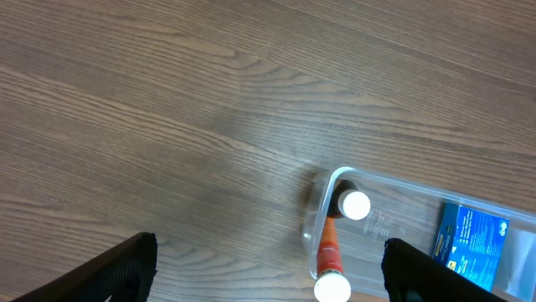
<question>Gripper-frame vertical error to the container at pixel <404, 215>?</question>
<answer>193 millimeters down</answer>
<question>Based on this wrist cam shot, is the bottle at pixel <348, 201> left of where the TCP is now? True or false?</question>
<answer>False</answer>
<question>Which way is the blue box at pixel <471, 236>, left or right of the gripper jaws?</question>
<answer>Right</answer>
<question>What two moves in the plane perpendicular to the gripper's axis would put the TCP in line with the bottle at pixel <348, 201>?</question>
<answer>83 millimeters right and 99 millimeters down</answer>
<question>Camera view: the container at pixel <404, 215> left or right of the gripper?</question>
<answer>Right</answer>
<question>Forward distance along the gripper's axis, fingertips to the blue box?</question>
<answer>216 millimeters</answer>
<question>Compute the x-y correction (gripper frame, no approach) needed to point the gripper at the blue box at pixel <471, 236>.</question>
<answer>283 millimeters right and 199 millimeters down</answer>
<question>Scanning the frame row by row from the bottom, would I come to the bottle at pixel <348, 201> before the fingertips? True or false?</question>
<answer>False</answer>
